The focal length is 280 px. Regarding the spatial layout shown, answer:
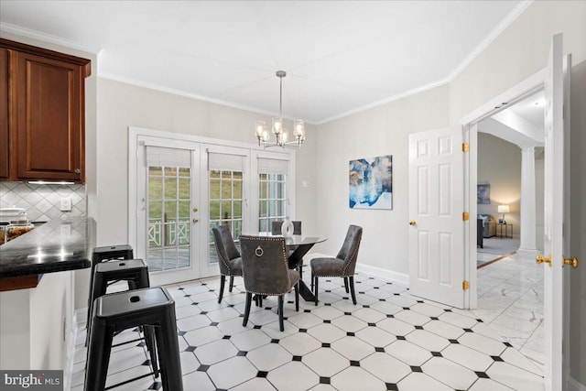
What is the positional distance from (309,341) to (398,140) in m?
3.21

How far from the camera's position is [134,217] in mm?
3834

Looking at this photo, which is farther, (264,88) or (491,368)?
(264,88)

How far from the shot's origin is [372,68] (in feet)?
11.3

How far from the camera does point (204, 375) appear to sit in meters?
2.14

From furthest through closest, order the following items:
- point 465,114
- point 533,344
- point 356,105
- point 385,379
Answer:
point 356,105, point 465,114, point 533,344, point 385,379

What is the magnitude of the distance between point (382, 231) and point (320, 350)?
2613mm

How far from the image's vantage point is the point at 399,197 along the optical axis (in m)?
4.38

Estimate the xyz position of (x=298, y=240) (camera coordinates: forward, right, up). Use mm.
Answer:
(3512, 74, -560)

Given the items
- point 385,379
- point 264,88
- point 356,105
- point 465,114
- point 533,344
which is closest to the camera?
point 385,379

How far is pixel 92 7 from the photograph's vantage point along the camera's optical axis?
235cm

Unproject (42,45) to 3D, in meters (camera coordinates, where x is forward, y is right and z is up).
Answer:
(2.76, -2.46, 1.47)

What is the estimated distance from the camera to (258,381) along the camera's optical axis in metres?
2.07

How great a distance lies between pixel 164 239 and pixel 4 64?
99.9 inches

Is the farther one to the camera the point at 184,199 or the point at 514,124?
the point at 514,124

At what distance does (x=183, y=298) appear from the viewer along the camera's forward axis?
3668mm

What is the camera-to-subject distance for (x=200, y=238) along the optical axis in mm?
4453

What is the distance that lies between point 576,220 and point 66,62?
4327 mm

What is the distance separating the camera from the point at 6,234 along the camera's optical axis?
6.41ft

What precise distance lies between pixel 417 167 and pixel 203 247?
3.41 meters

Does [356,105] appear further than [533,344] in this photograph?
Yes

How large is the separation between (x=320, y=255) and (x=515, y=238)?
24.7ft

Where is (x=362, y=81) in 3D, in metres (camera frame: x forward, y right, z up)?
(3.87, 0.95, 1.56)
